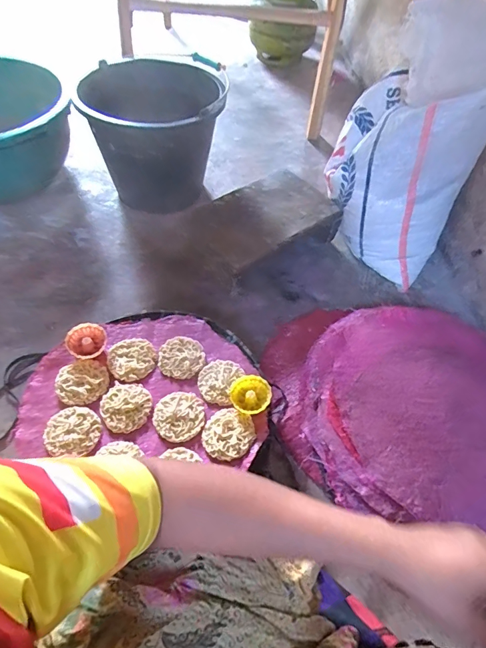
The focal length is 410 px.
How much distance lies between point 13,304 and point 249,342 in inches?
18.95

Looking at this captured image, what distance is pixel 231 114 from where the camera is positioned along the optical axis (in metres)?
1.344

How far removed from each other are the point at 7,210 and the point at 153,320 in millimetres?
572

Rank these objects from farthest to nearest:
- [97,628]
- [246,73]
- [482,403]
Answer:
[246,73], [482,403], [97,628]

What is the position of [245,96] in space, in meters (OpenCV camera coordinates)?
(0.008, -0.782, 1.411)

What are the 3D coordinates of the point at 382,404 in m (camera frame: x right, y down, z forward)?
(0.232, 0.134, 0.685)

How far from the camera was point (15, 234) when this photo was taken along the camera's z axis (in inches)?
37.19

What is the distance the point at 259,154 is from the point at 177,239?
433 mm

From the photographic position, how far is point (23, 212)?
100.2 centimetres

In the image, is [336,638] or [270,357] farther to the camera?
[270,357]

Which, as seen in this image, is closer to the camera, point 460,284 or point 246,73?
point 460,284

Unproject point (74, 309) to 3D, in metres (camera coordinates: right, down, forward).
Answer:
(-0.343, -0.029, 0.835)

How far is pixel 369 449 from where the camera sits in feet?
2.084

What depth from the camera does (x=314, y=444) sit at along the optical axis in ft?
2.159

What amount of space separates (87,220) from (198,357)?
1.715 ft

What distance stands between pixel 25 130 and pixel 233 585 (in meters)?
0.901

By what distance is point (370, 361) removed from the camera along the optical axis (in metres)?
0.732

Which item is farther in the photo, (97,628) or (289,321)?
(289,321)

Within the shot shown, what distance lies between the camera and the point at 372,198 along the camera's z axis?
82.8 centimetres

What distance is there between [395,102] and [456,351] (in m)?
0.514

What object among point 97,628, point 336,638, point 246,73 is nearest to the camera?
point 97,628

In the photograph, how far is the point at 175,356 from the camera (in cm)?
68.4

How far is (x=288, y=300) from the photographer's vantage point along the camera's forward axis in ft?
2.882
